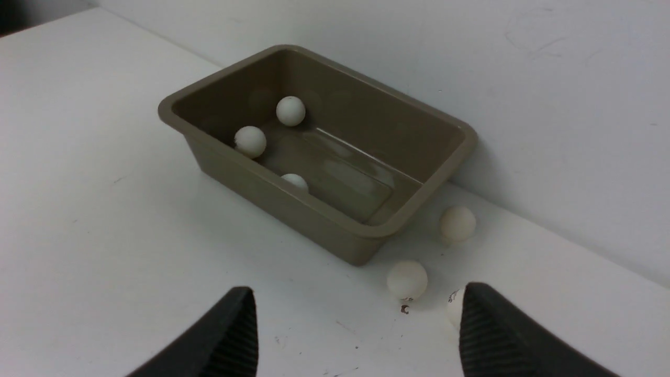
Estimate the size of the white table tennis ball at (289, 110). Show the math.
Physical size: about 4.0 cm
Endpoints: (277, 117), (304, 104)
Apparent size = sqrt((304 - 277)^2 + (117 - 104)^2) = 30 px
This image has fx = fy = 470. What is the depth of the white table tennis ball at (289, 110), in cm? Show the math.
Depth = focal length * physical size / apparent size = 470 * 4.0 / 30 = 62.7 cm
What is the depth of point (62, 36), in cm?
77.7
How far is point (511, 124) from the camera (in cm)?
53.4
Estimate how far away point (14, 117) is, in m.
0.617
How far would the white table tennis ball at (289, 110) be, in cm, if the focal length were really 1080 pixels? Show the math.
Depth = focal length * physical size / apparent size = 1080 * 4.0 / 30 = 144.0 cm
